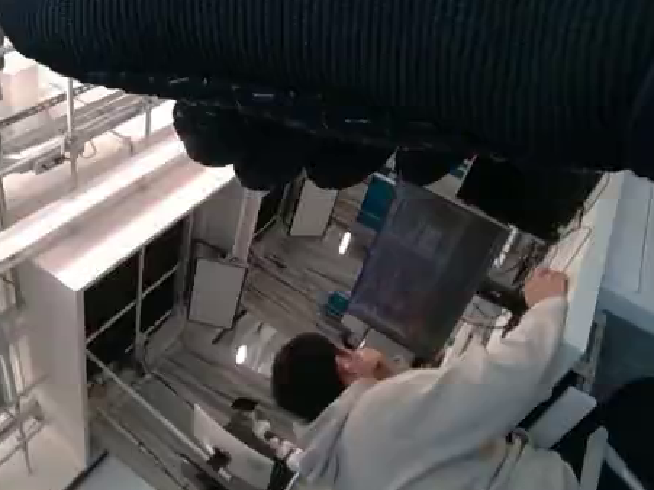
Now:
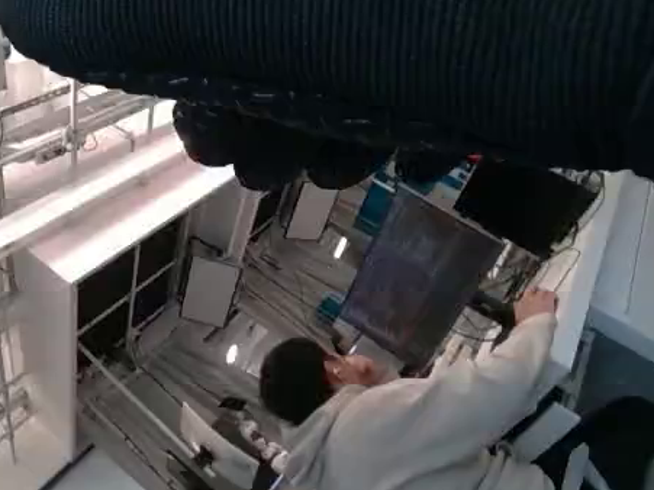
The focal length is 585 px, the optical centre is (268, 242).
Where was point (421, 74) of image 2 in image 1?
on the gripper
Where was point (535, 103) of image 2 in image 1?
on the gripper
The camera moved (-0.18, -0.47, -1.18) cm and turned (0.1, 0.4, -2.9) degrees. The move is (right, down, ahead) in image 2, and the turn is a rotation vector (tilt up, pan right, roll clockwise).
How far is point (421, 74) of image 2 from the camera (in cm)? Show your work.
In image 1: it moves with the camera, so can't triangulate
Depth ≈ 6.3 cm
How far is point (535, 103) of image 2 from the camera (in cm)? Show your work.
In image 1: it moves with the camera, so can't triangulate
Depth ≈ 5.9 cm
